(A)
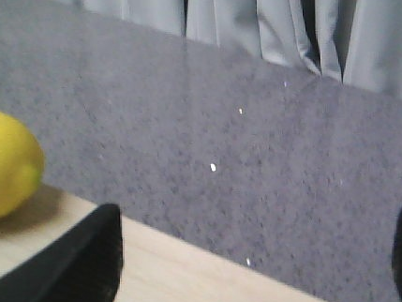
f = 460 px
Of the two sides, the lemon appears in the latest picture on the left.
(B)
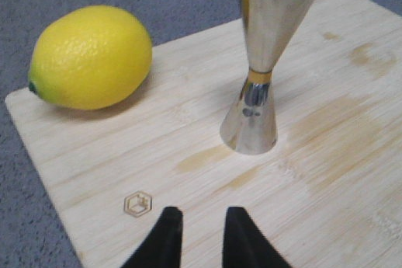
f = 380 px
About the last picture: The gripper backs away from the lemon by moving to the right.
